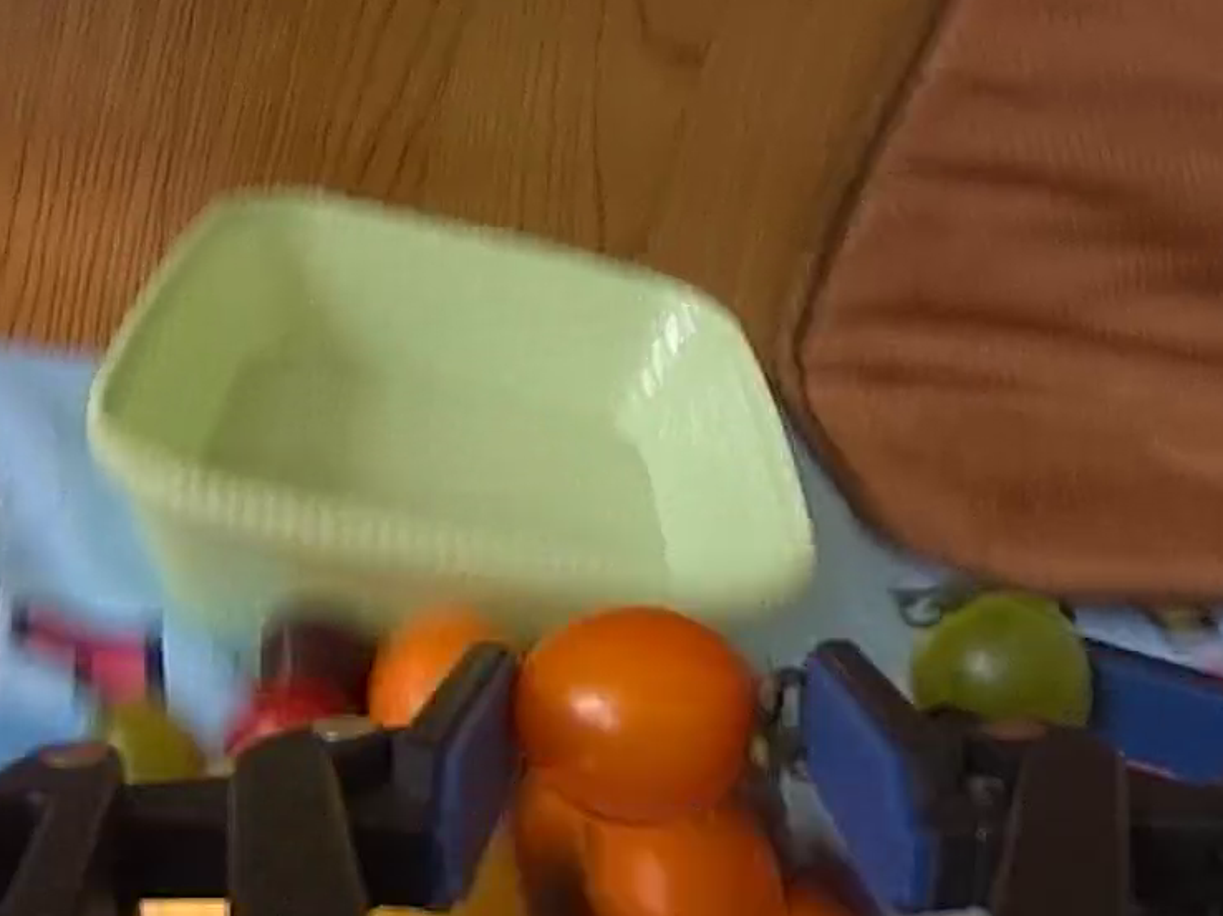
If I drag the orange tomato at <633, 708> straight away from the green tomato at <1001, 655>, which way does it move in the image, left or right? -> Left.
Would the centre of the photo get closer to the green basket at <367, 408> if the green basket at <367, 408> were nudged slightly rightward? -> Yes.
